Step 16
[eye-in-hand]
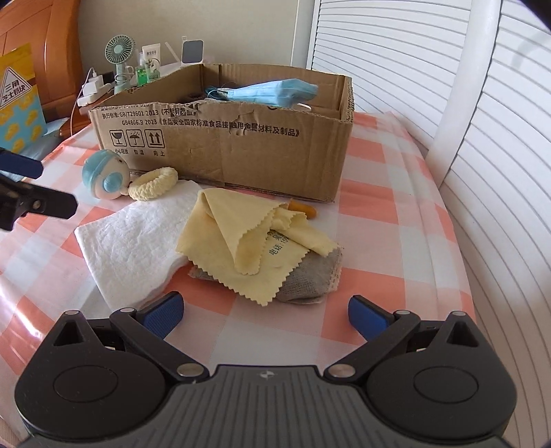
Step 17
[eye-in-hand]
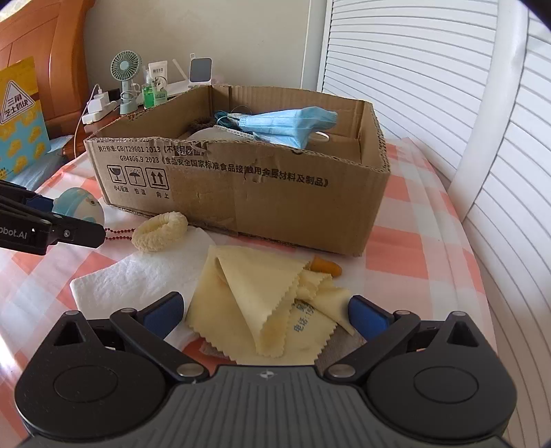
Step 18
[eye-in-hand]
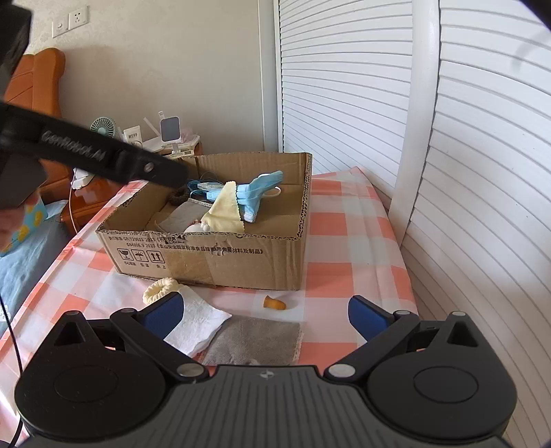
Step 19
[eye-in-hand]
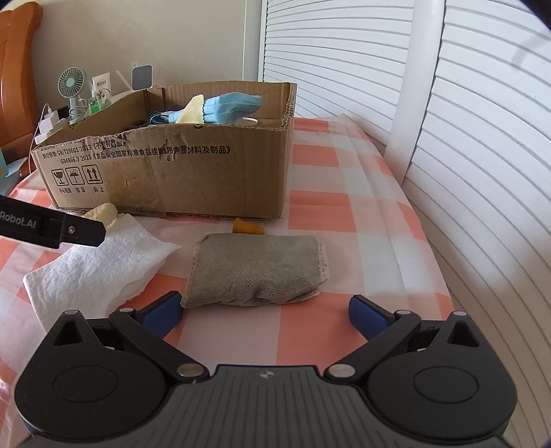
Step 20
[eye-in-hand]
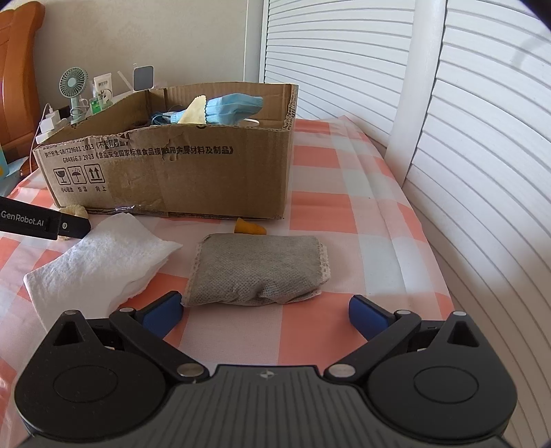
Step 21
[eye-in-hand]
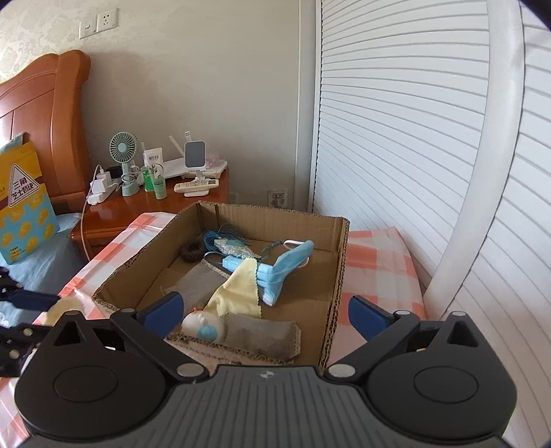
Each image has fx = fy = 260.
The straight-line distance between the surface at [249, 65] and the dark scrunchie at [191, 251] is 73.2 centimetres.
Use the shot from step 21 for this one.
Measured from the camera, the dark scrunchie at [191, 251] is 38.1 centimetres away.
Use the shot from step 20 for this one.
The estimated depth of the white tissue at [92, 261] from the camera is 15.7 centimetres.
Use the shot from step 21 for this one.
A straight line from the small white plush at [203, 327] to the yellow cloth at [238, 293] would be 8.2 centimetres long.
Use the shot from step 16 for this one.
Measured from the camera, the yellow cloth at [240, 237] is 15.6 centimetres away.
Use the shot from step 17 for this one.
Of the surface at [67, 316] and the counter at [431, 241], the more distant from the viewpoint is the counter at [431, 241].
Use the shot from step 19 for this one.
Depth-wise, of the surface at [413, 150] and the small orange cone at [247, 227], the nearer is the small orange cone at [247, 227].
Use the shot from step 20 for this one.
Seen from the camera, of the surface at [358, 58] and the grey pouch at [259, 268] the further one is the surface at [358, 58].
